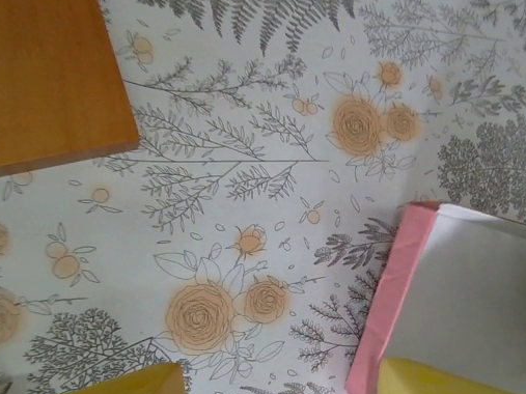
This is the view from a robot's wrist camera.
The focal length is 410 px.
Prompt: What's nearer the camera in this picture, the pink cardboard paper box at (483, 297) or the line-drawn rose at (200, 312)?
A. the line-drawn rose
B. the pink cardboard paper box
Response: A. the line-drawn rose

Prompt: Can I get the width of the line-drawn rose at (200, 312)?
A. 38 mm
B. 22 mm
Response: A. 38 mm

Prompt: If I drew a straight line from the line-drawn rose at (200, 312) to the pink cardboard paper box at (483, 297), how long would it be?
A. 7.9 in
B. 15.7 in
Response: A. 7.9 in

